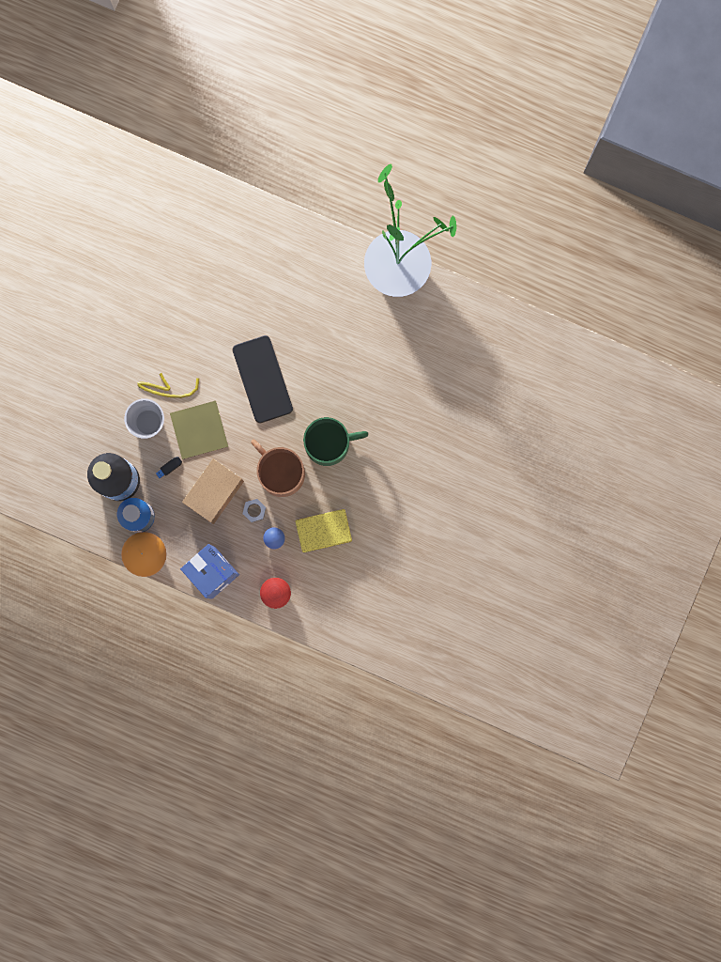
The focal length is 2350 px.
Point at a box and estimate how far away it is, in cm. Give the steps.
Position in the image: (213, 491)
Opposite edges: (197, 513), (228, 469)
Size in the image = √((228 − 197)² + (513 − 469)²) = 54 px
Actual size ≈ 9.7 cm
Distance = focal length × actual size ÷ size in the image = 2350 × 9.7 ÷ 54 = 422.1 cm
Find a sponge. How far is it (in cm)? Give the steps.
Position in the image: (323, 531)
Opposite edges: (298, 536), (348, 525)
Size in the image = √((348 − 298)² + (536 − 525)²) = 51 px
Actual size ≈ 9.3 cm
Distance = focal length × actual size ÷ size in the image = 2350 × 9.3 ÷ 51 = 428.5 cm
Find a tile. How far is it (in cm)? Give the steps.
Position in the image: (199, 429)
Opposite edges: (175, 436), (222, 423)
Size in the image = √((222 − 175)² + (436 − 423)²) = 49 px
Actual size ≈ 8.8 cm
Distance = focal length × actual size ÷ size in the image = 2350 × 8.8 ÷ 49 = 422.0 cm
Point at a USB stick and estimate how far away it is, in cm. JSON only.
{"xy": [169, 467], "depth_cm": 432.4}
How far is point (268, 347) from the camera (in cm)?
433.8
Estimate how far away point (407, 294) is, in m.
4.24
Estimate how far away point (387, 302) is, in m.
4.35
